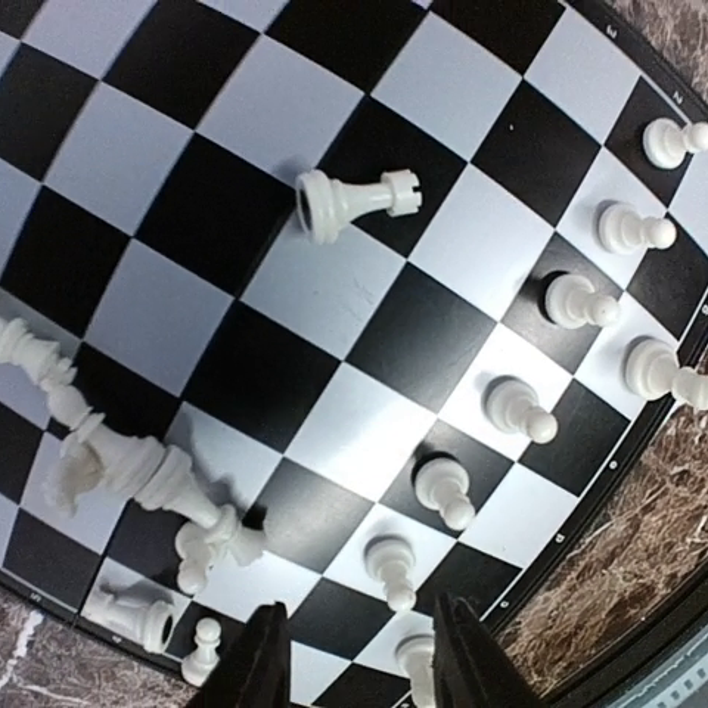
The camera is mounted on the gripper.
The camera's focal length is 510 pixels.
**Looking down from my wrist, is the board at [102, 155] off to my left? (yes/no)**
yes

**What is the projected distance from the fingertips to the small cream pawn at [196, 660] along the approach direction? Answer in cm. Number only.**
2.8

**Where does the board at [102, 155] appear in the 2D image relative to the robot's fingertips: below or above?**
above

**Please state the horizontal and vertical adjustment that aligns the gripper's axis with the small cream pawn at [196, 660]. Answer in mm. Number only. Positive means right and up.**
-54, -65

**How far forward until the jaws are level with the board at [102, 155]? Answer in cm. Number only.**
6.3

